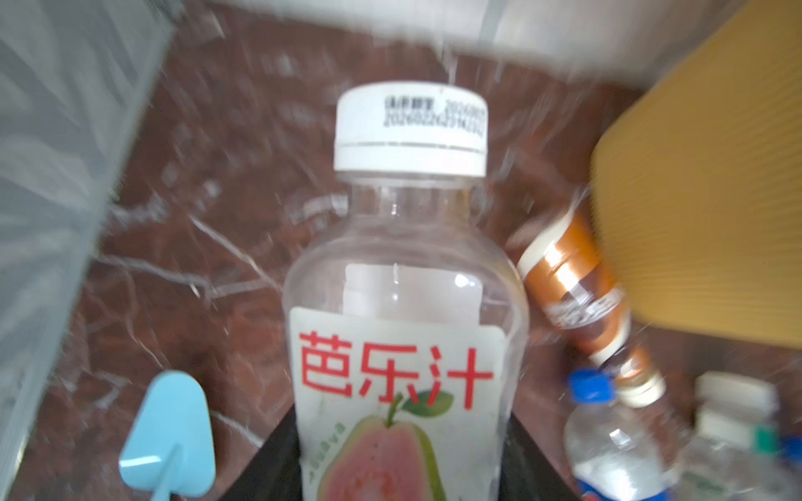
the white cap at (410,127) vs the light blue trowel farther: The light blue trowel
the white cap at (410,127) size along longest axis: 1.4 inches
